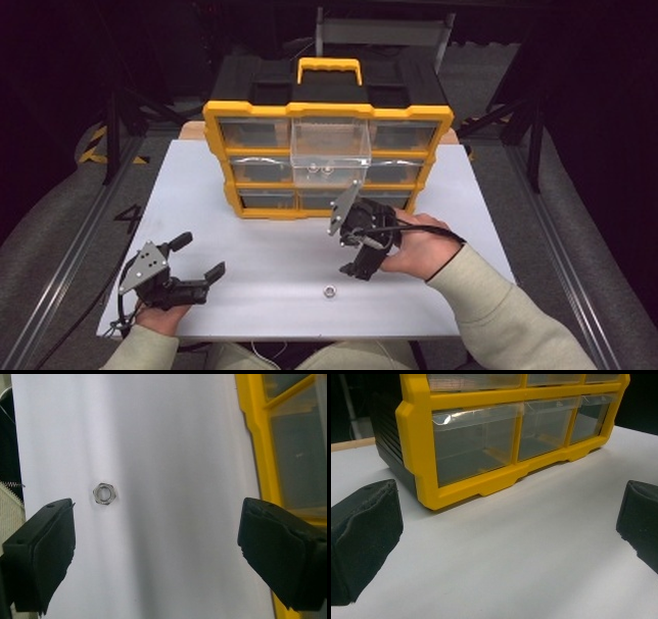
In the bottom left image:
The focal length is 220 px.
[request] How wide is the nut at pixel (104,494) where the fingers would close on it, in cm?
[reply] 2.3
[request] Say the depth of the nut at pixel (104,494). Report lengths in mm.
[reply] 234
